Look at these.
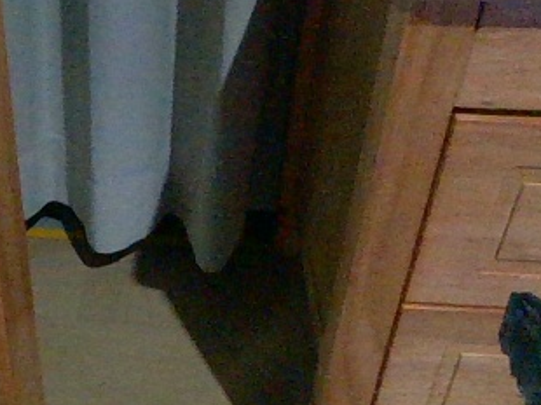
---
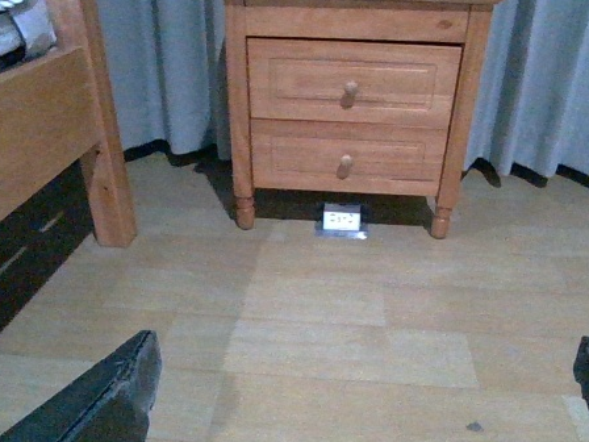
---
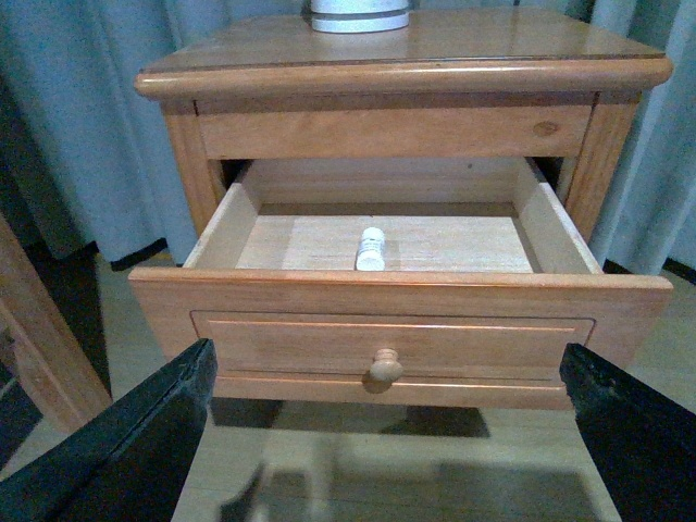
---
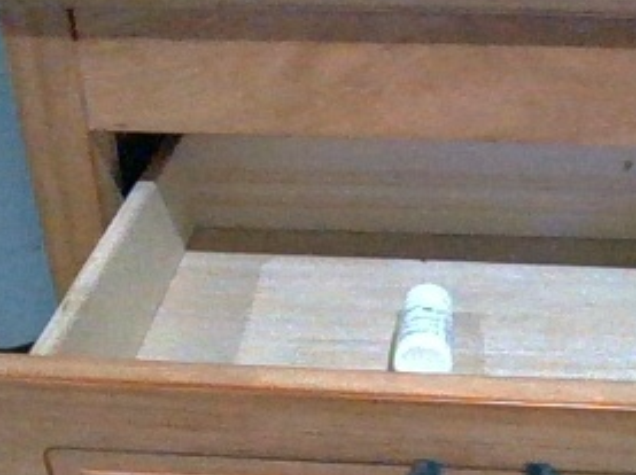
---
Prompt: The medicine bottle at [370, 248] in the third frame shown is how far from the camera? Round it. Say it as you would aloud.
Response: forty-two centimetres

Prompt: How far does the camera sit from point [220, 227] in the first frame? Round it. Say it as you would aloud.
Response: eighty-five centimetres

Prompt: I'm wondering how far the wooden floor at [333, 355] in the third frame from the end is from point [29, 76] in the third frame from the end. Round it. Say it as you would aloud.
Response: fifty-nine centimetres

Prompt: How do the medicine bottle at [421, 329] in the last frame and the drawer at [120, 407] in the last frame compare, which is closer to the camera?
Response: the drawer

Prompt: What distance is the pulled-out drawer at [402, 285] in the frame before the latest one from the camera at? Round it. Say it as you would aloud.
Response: twenty-eight centimetres

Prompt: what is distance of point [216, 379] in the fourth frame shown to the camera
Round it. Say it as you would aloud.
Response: twenty-nine centimetres

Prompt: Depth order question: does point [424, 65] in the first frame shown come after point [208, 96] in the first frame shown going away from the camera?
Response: no

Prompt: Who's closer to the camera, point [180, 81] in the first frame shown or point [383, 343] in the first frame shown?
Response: point [383, 343] in the first frame shown

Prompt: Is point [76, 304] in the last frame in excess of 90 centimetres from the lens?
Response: no

